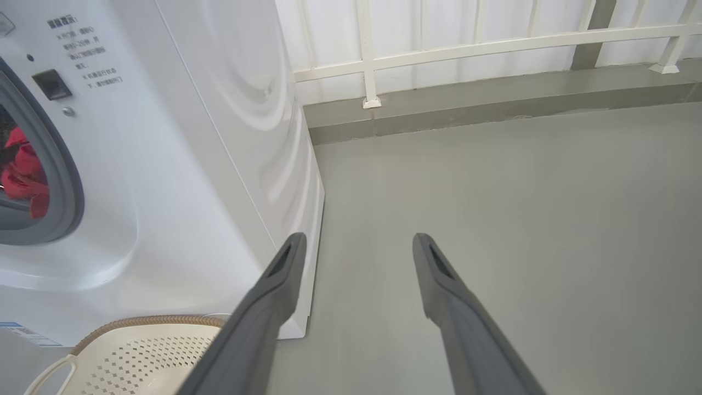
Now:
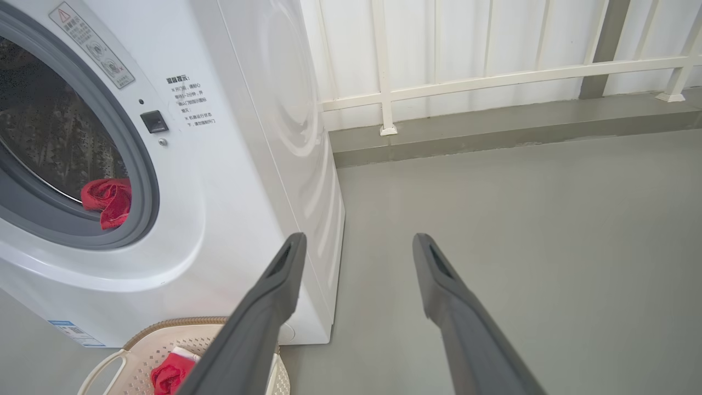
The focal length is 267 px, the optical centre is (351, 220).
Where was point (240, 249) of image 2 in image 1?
[186, 242]
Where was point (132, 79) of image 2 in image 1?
[12, 26]
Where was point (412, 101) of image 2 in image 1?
[397, 70]
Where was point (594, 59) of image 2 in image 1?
[589, 26]
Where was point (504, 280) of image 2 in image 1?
[491, 263]
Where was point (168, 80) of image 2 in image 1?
[50, 23]
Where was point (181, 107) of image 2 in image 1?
[74, 62]
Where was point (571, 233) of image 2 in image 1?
[562, 212]
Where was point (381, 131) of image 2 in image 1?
[364, 104]
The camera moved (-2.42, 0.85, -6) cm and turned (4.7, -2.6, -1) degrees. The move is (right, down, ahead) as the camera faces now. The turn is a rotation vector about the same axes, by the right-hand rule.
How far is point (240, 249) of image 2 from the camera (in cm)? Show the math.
Match in image 1: (186, 242)
Lens distortion: small
Corrected for the turn = (186, 242) rotated by (-4.7, 2.6, 1) degrees = (200, 261)
Shift in x = 200 - 240 = -40 px
Pixels from centre = 200 - 351 = -151 px
Depth = (focal length * move right - pixels from centre * move ahead) / shift = (267 * (-2.42) - (-151) * (-6)) / (-40) = (-646.14 - 906) / (-40) = -1552.14 / (-40) = 38.8 cm
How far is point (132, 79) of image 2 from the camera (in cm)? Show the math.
Match in image 1: (12, 26)
Lens distortion: too large to triangulate
Depth ~ 27.0 cm
